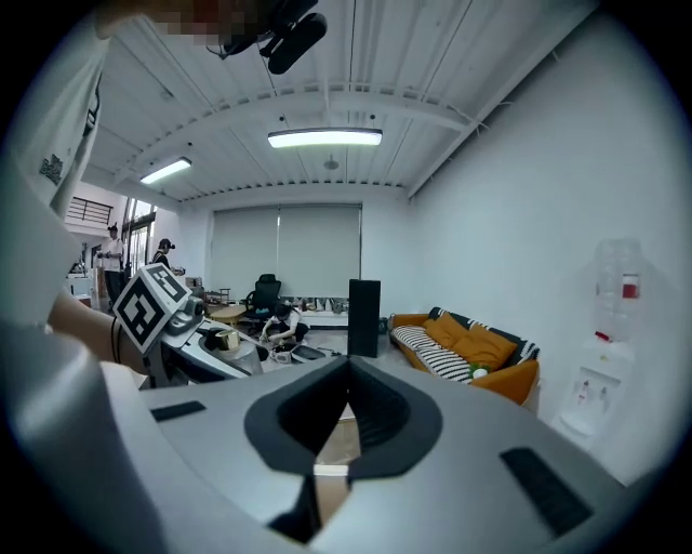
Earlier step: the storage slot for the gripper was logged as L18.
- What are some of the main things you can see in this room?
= Sofa, water dispenser, office chair, people, ceiling lights
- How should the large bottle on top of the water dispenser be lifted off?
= Hold it firmly with both hands and keep it steady, tipping it upright quickly so any water left inside doesn't spill.
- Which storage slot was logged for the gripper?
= Slot L18
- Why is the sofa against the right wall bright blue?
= The sofa isn't blue; it is an orange-brown colour.
- Check which of the spot at pixel (283, 215) and the container at (224, 340) is farther from the camera.
= spot at pixel (283, 215)
